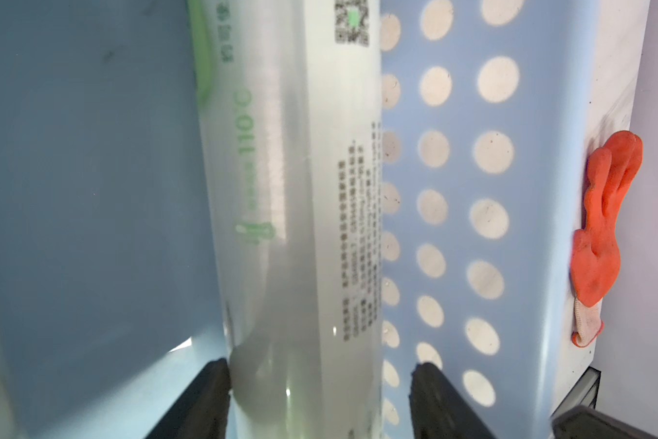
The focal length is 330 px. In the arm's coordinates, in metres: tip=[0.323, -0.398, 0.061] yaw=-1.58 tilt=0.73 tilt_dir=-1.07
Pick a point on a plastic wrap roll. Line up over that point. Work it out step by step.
Plastic wrap roll: at (296, 161)
Where the gripper would land: (326, 381)
Gap right in the picture ≈ -0.015 m
Gap up in the picture ≈ 0.061 m
Picture right, in the arm's axes = (cos(yaw), sin(yaw)) = (cos(-1.58), sin(-1.58)) = (-0.009, -1.000)
Picture up, in the arm's axes = (-sin(yaw), cos(yaw)) = (1.000, -0.009)
Move = gap right × picture right + gap up × picture up = -0.015 × (-0.009, -1.000) + 0.061 × (1.000, -0.009) = (0.061, 0.014) m
Goal = tip + move = (0.323, -0.398) + (0.061, 0.014) = (0.384, -0.384) m
Distance to move = √(0.061² + 0.014²) = 0.063 m
Lined up already (within 0.02 m)? 0.063 ≥ 0.02, so no
